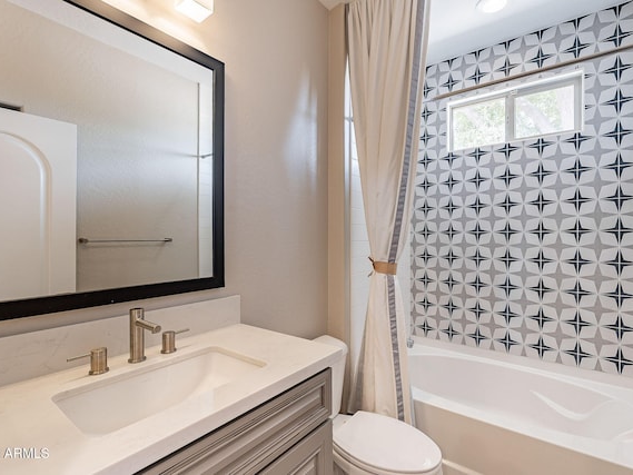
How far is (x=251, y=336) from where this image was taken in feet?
3.90

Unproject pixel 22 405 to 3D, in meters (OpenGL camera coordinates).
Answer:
(-0.63, -0.36, -0.72)

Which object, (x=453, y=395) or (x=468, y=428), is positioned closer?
(x=468, y=428)

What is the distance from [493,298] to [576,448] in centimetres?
115

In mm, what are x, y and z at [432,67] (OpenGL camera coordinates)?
(940, 1380, -2605)

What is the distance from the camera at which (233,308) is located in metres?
1.36

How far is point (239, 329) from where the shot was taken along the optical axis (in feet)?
4.22

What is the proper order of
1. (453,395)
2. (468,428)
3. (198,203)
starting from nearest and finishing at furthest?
(198,203) → (468,428) → (453,395)

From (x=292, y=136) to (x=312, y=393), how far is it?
1.23 m

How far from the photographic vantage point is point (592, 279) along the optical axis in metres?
1.98

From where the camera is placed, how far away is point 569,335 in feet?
6.72

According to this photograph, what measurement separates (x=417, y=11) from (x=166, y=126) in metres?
1.34

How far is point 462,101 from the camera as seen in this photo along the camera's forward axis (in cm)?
253

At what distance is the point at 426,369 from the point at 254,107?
2143mm

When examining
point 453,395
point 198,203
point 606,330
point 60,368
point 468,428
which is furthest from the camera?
point 453,395

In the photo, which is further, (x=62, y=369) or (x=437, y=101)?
(x=437, y=101)

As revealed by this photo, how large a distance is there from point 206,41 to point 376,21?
3.12 feet

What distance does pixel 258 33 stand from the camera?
1.50 meters

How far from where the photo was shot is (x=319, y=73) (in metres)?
1.88

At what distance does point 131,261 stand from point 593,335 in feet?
8.36

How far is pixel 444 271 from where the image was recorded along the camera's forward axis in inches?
101

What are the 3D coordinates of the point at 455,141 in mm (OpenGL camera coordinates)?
(1119, 769, -2577)

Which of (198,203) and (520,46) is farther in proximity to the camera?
(520,46)
